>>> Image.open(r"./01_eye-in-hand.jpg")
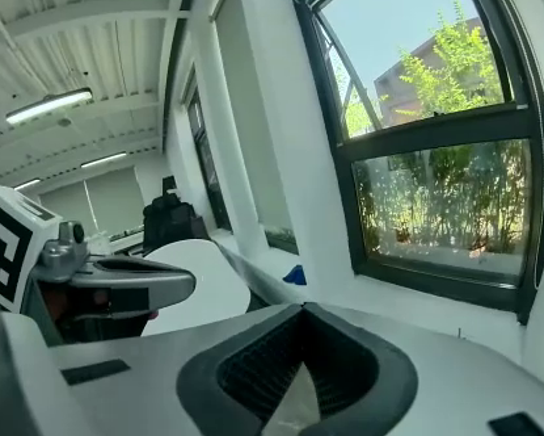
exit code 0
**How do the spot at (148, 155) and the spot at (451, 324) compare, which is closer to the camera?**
the spot at (451, 324)

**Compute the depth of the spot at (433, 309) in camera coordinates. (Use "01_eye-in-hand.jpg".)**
0.459 metres

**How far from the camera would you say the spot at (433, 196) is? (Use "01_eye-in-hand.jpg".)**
0.502 metres

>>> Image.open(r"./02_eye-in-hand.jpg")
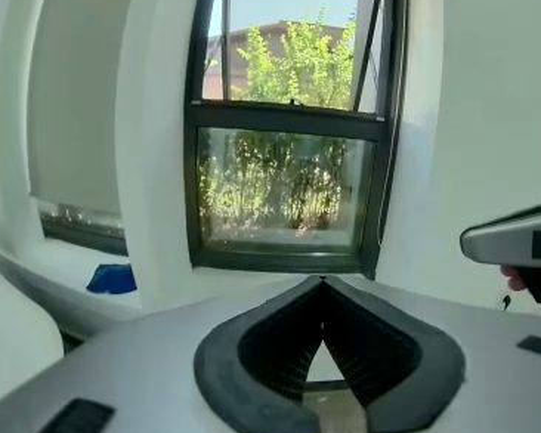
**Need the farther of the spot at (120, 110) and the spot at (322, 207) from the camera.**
the spot at (322, 207)

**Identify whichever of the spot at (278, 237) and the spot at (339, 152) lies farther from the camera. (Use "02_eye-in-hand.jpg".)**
the spot at (278, 237)

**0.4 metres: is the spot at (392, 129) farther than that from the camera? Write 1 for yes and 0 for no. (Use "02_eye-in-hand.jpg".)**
1

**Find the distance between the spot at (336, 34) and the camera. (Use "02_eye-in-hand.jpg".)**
0.547 metres

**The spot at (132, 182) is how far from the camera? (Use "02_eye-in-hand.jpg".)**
0.557 metres

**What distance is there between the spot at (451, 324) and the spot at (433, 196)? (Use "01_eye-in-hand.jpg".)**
0.398 metres

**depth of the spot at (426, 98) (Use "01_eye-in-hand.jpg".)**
0.420 metres

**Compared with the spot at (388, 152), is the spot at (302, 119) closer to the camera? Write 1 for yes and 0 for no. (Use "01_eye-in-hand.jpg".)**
0

